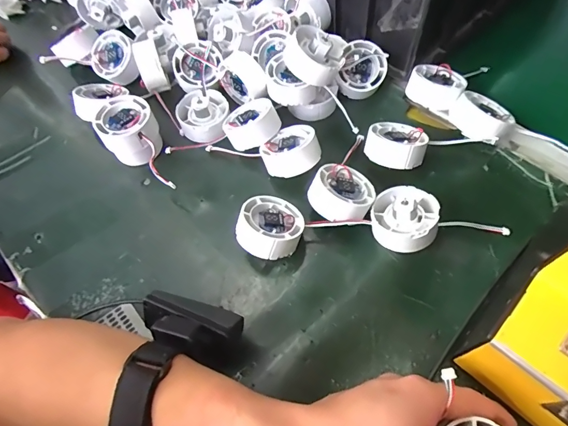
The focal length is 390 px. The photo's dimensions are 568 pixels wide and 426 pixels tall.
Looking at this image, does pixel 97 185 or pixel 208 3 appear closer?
pixel 97 185

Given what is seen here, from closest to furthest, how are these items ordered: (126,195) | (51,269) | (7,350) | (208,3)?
(7,350), (51,269), (126,195), (208,3)

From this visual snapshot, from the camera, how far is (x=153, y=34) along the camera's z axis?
1.481 feet

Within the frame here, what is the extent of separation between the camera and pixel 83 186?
15.07 inches

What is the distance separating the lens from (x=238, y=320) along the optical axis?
0.279m

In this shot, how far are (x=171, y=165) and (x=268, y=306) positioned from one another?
0.180 meters

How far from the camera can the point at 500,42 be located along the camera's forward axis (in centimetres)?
52.6

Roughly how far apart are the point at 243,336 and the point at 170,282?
0.084 m

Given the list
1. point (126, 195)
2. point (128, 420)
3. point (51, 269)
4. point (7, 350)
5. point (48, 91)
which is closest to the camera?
point (128, 420)

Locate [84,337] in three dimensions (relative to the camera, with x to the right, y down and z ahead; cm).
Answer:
(-12.3, 7.7, 24.0)

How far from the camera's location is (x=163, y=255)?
13.53 inches

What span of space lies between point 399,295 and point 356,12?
318 mm

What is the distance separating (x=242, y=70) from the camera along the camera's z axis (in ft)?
1.294

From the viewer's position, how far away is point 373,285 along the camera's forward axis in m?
0.316

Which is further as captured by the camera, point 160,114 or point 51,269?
point 160,114

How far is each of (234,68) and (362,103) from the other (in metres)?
0.142

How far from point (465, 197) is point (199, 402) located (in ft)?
0.915

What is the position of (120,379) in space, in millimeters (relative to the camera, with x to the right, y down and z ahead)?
(-93, 95, 221)

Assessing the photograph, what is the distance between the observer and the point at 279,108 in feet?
1.343

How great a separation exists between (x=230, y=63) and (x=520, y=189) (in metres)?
0.302

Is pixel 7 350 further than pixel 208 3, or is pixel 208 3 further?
pixel 208 3

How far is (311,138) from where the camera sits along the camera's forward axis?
1.160 feet

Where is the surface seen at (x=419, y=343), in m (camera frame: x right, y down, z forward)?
(0.102, 0.098, 0.293)
